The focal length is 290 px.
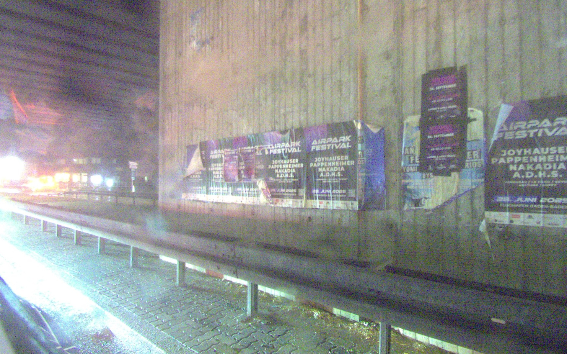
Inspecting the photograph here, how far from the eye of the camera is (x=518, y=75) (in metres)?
2.03

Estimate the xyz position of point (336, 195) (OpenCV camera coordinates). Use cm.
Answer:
(57, 19, 290)

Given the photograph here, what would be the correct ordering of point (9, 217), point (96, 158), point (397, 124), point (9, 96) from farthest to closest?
point (96, 158) → point (9, 96) → point (9, 217) → point (397, 124)

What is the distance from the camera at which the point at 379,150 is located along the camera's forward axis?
2.72 meters

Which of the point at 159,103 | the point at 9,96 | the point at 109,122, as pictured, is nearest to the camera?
the point at 159,103

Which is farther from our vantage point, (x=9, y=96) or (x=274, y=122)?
(x=9, y=96)

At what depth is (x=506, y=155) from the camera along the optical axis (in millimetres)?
2076

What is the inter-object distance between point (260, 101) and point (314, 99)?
76 cm

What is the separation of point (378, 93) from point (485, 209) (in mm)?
1268

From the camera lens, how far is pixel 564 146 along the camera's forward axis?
189cm

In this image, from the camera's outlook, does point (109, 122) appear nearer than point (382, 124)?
No

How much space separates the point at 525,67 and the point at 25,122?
2342 cm

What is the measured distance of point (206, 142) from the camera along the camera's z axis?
4.18m

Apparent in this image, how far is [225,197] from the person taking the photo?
392 cm

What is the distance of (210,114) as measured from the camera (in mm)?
4191

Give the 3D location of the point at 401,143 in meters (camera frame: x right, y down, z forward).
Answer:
(1.07, -0.27, 2.56)

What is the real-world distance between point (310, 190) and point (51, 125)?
71.3ft

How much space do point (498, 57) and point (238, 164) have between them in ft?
9.06

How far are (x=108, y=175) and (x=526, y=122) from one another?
64.0 metres

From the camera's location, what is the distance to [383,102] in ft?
8.76

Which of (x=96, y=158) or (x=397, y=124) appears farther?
(x=96, y=158)

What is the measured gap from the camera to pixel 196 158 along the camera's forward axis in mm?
4321

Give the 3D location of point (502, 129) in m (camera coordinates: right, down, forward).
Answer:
(1.58, -0.32, 2.08)
